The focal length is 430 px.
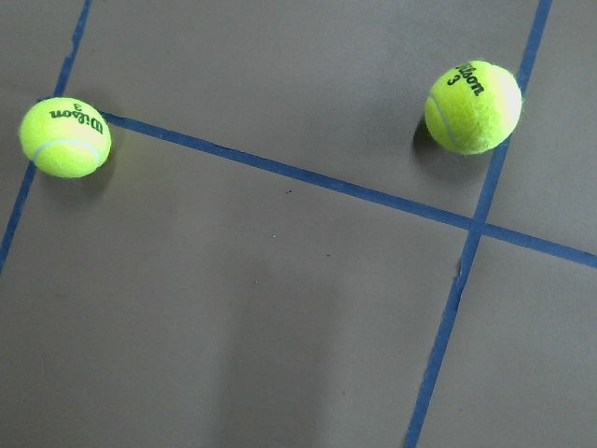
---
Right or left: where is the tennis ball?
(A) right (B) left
A
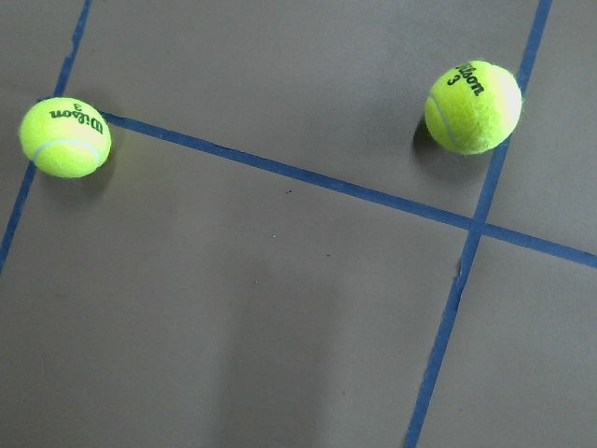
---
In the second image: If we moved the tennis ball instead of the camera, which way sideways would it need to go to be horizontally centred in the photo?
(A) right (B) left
B
